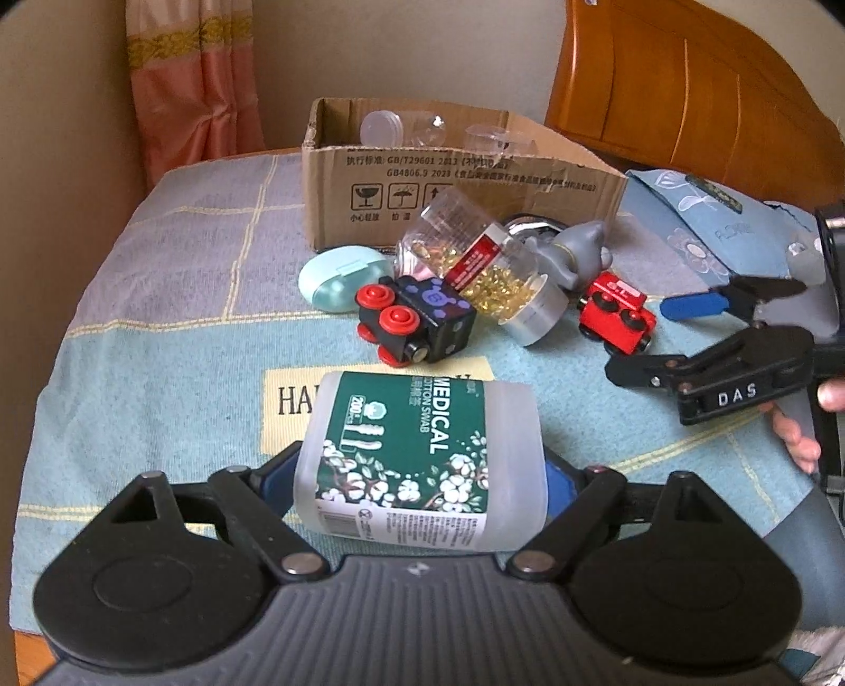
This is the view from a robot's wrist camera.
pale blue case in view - Yes.
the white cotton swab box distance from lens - 120mm.
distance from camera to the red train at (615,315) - 219mm.
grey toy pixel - (574,253)
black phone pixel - Not in view.
